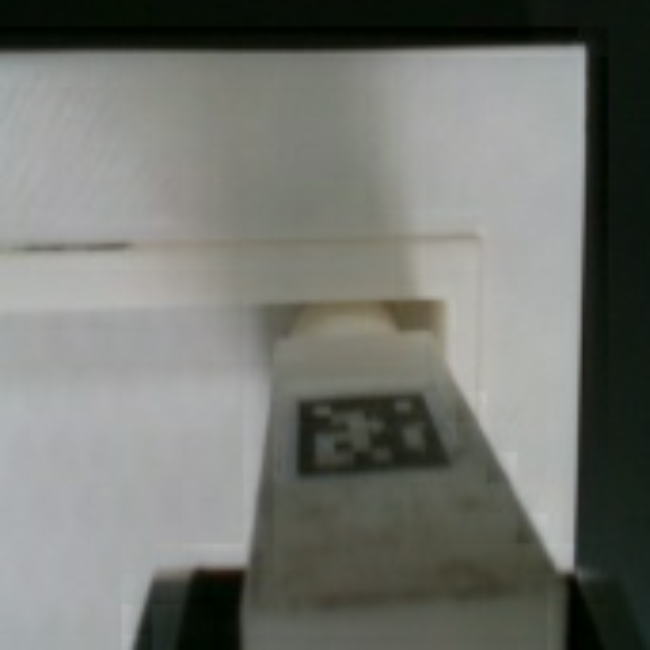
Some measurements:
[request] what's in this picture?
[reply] a blurry close-up of a pale tapered gripper part with a dark coded tag, reaching toward a whitish surface with a raised frame-like edge and dark areas around it.
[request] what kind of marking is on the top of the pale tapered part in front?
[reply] it has a dark tag with a pattern of small light blocks on it.
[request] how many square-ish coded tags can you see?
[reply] just one
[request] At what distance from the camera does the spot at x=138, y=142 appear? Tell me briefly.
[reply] The depth is 4.5 inches.
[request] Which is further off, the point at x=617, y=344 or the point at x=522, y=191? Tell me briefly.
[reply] Looks like the point at x=617, y=344.
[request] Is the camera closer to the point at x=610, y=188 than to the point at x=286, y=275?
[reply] no
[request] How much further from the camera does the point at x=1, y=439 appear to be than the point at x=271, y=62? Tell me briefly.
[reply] The point at x=1, y=439 is farther by 1.3 inches.
